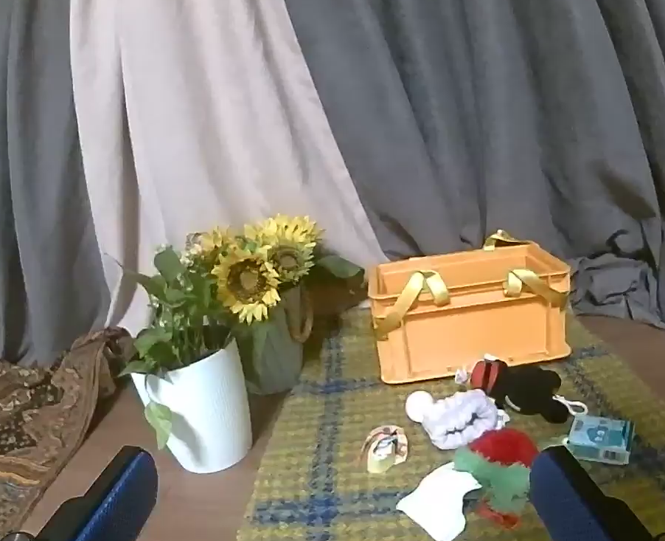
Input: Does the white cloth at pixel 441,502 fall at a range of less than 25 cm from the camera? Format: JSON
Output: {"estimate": false}
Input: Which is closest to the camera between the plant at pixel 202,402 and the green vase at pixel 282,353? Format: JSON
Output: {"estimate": "plant"}
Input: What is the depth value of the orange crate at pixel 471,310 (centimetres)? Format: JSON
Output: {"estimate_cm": 60.2}
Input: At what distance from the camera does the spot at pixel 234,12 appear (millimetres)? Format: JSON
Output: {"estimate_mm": 687}
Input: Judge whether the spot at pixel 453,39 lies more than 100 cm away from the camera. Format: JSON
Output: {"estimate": false}
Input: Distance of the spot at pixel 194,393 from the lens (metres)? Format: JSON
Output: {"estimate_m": 0.471}
